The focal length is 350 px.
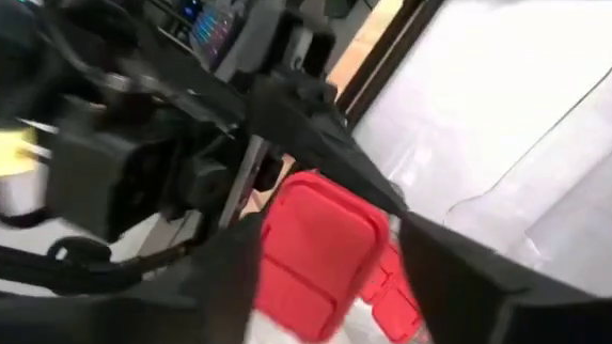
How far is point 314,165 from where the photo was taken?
0.541ft

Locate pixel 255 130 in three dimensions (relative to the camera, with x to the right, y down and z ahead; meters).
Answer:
(-0.025, -0.020, 0.169)

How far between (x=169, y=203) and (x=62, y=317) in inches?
6.12

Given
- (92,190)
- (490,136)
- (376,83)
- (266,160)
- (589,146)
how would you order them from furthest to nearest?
(376,83) > (490,136) > (589,146) > (266,160) > (92,190)

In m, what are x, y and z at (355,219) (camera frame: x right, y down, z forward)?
(0.020, 0.019, 0.142)

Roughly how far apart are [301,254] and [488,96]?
0.417 metres

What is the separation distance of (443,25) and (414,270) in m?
0.592

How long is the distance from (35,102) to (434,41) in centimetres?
57.3

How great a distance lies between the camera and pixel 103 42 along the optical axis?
0.186 m

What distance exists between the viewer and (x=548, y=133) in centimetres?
38.5

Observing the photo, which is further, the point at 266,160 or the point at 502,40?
the point at 502,40

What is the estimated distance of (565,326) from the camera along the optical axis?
4.8cm

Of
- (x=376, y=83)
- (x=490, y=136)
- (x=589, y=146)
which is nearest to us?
(x=589, y=146)

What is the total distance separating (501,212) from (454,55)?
270 millimetres

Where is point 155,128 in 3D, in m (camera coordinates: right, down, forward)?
(-0.070, -0.020, 0.158)

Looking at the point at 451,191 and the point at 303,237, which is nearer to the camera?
the point at 303,237

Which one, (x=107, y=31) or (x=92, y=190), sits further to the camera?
(x=107, y=31)

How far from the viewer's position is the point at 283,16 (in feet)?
0.502

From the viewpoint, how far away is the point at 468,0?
558 millimetres

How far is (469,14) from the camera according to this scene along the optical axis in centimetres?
54.5

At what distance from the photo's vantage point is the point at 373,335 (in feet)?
1.439

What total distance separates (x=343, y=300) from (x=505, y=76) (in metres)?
0.432

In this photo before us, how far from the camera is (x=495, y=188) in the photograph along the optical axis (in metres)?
0.403
